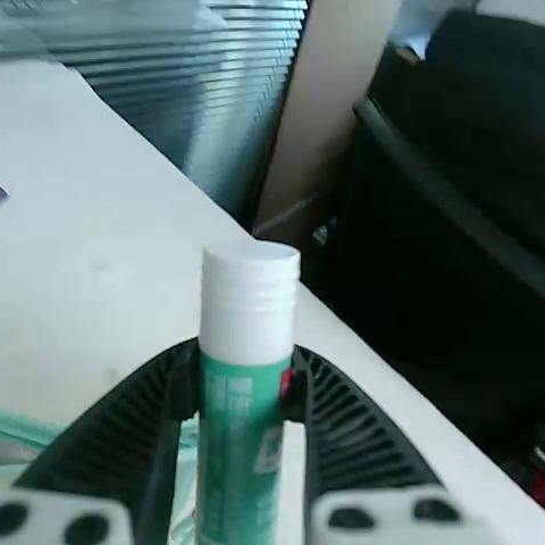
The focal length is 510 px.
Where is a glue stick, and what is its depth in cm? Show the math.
Position in the image: (250, 278)
Endpoints: (201, 390), (279, 394)
Apparent size = √((279 − 201)² + (394 − 390)²) = 78 px
Actual size ≈ 1.9 cm
Depth = focal length × actual size ÷ apparent size = 510 × 1.9 ÷ 78 = 12.4 cm
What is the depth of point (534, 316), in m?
0.512
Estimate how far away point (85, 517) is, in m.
0.073
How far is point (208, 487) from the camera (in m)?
0.131
